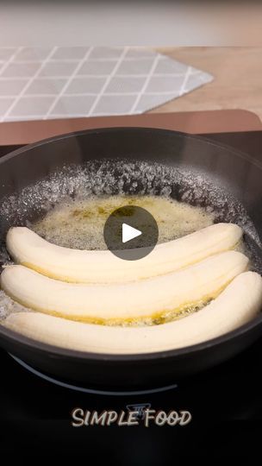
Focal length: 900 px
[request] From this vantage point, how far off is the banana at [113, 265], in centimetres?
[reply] 67.4 centimetres
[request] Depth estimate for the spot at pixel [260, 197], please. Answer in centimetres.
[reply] 73.8 centimetres
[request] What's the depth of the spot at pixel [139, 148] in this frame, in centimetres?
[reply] 77.3 centimetres
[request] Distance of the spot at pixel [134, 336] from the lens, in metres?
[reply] 0.606 metres
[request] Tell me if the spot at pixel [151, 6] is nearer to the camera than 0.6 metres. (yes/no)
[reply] yes
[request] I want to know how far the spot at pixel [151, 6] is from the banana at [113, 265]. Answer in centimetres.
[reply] 25.7 centimetres
